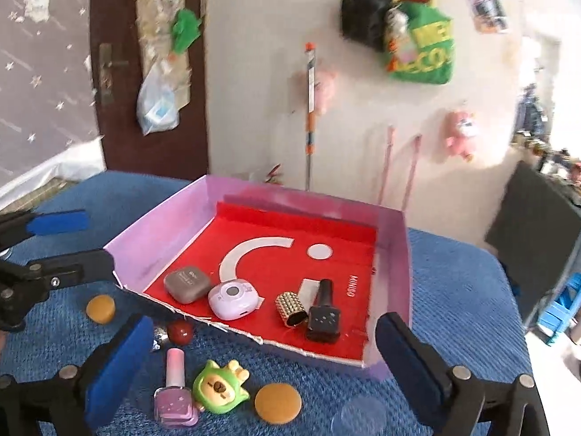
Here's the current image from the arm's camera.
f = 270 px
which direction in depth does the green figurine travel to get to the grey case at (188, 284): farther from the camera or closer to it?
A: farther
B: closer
A
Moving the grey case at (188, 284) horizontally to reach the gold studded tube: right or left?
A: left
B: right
B
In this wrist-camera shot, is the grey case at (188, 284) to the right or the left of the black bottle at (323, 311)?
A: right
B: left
B
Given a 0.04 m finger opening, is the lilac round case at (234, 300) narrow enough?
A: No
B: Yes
A
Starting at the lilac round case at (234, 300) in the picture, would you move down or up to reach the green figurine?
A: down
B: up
A
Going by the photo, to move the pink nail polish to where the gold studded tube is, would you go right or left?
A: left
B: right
B
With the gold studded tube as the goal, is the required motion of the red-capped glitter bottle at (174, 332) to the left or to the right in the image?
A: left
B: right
B
